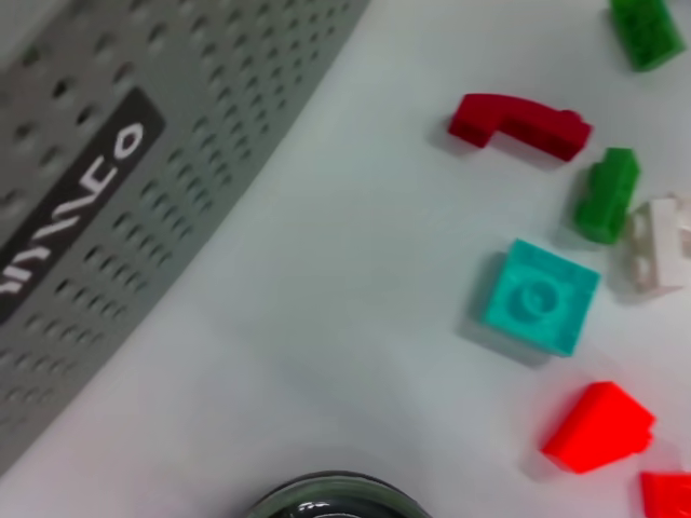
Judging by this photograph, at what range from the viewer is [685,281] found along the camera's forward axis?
0.247 metres

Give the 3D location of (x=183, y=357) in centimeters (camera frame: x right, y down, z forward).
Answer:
(-5.6, 3.4, 23.7)

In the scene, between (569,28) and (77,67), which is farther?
(569,28)

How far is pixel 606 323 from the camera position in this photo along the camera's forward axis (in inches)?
9.59

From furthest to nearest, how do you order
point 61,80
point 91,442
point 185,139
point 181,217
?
point 91,442 → point 181,217 → point 185,139 → point 61,80

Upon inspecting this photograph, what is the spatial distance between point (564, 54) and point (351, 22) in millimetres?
91

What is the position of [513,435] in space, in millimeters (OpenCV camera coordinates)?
(62, 61, 234)

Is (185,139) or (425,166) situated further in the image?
(425,166)

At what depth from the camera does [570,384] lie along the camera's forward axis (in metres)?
0.238

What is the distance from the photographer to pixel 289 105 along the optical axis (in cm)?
22.1

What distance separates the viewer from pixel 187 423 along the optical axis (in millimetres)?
232

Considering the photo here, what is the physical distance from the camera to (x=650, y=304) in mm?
245

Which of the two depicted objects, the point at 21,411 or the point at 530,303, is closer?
the point at 21,411

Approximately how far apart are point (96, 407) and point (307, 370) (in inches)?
2.94

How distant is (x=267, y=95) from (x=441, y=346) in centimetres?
10.9

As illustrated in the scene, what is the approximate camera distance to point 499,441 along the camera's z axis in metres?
0.233

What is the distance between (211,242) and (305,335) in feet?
0.164

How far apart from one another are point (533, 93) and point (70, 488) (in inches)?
8.88

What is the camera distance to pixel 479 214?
25.2cm

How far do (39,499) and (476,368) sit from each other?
0.158 m

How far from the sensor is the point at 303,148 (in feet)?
0.841

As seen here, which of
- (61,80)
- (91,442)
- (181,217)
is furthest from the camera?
(91,442)

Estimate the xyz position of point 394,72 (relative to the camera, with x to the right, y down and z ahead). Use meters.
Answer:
(0.022, -0.076, 0.264)
